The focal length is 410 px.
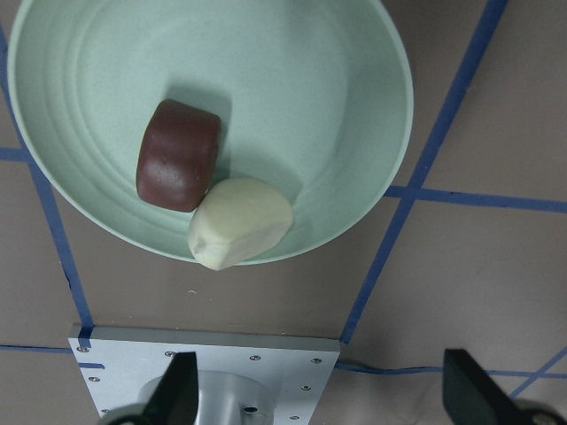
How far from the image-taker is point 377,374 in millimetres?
443

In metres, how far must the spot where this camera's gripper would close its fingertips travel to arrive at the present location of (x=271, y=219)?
0.096

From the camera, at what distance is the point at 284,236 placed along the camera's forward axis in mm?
275

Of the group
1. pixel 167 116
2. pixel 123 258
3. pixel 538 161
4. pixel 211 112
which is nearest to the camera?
pixel 167 116

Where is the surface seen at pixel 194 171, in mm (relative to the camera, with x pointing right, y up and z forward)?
(-47, 20, 207)

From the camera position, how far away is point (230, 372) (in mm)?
415

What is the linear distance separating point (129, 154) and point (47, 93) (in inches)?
2.10

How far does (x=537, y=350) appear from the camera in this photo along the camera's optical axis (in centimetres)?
42.7

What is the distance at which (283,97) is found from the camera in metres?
0.221

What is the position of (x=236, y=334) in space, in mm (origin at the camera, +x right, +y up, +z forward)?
(-48, -116, 389)

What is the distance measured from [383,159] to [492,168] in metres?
0.082

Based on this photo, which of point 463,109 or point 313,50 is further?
point 463,109

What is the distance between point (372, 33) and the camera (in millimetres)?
185

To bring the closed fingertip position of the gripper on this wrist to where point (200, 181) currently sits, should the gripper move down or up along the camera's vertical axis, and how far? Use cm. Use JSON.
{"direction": "up", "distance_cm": 7.4}

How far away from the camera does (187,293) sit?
1.129ft

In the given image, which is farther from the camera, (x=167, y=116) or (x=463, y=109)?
(x=463, y=109)

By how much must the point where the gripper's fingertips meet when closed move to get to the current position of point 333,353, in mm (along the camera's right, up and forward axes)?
(33, -78, 234)

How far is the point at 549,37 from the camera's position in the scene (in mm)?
204

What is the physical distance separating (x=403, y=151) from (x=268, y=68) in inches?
3.26

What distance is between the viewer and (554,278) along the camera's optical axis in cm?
34.2

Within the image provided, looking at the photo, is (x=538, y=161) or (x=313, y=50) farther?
(x=538, y=161)

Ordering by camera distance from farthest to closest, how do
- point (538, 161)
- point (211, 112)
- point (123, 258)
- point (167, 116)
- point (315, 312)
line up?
1. point (315, 312)
2. point (123, 258)
3. point (538, 161)
4. point (211, 112)
5. point (167, 116)

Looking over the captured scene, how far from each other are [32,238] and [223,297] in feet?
0.495

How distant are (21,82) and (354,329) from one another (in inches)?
12.71

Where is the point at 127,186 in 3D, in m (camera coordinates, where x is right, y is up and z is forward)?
(-0.100, 0.016, 0.256)

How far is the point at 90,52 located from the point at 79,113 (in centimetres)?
3.6

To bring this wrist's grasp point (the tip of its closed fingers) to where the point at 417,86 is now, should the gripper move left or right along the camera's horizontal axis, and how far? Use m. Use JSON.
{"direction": "right", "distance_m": 0.058}
